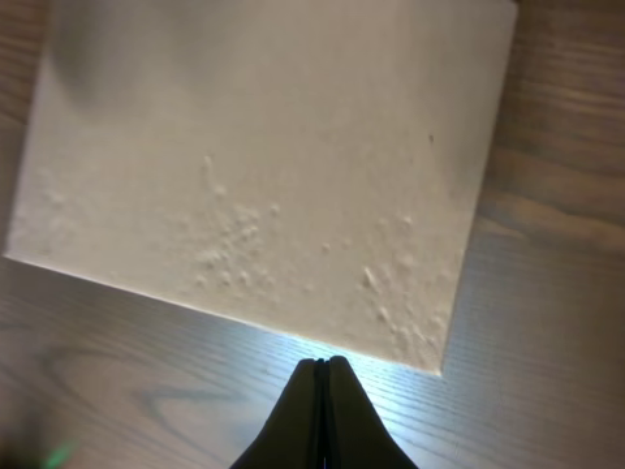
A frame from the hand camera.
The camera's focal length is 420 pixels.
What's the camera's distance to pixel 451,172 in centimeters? approx. 16.2 cm
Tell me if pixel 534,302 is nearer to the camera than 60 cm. yes
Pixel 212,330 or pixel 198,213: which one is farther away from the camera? pixel 212,330
